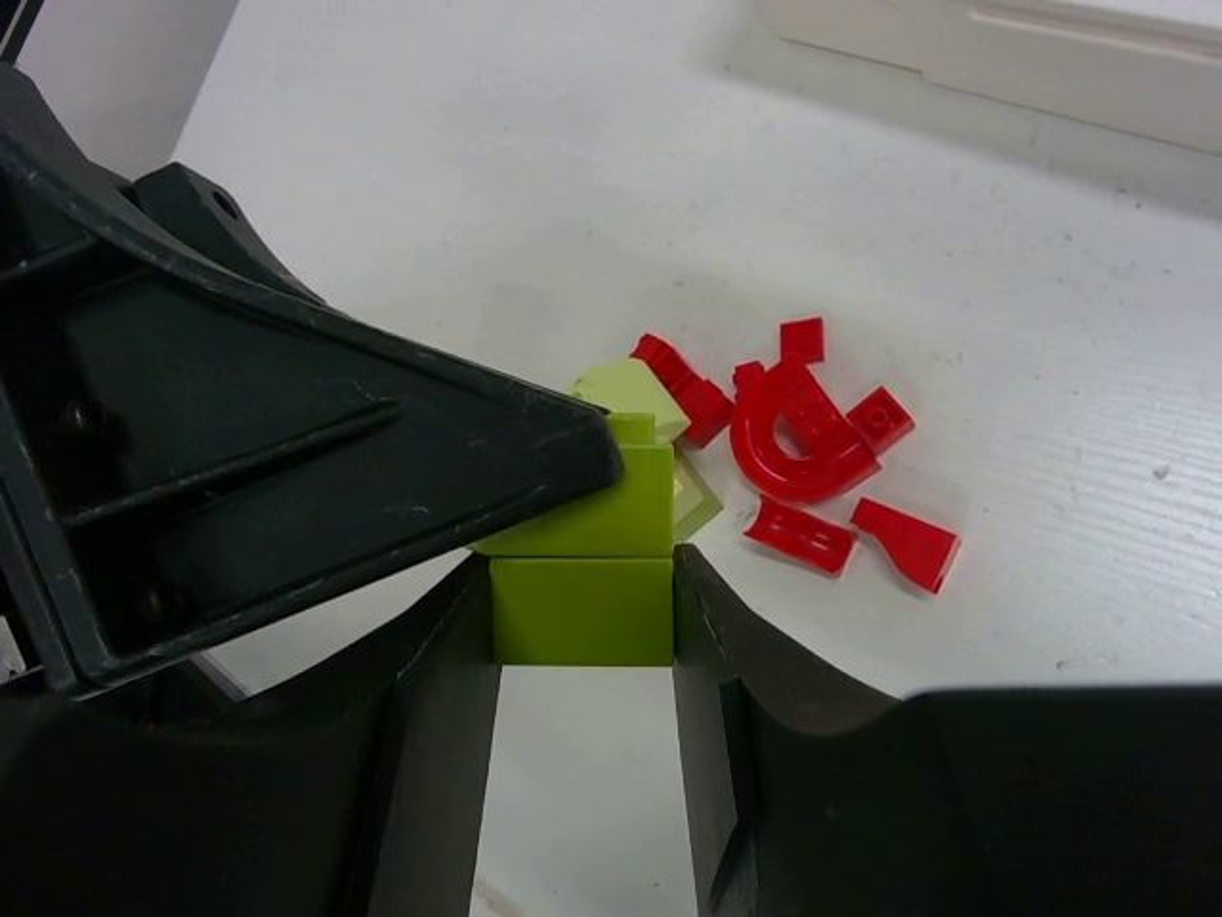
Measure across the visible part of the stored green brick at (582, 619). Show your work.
Real size ≈ 1.9 cm
Edge pixels: (582, 560), (582, 665)
Size in pixels = 665 − 560 = 105 px
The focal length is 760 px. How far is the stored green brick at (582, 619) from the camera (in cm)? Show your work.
Distance from the camera = focal length × real size ÷ size in pixels = 760 × 1.9 ÷ 105 = 13.8 cm
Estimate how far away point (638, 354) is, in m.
0.31
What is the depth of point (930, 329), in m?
0.26
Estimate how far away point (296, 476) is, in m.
0.12
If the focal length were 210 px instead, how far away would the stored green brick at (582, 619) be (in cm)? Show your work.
Distance from the camera = focal length × real size ÷ size in pixels = 210 × 1.9 ÷ 105 = 3.8 cm
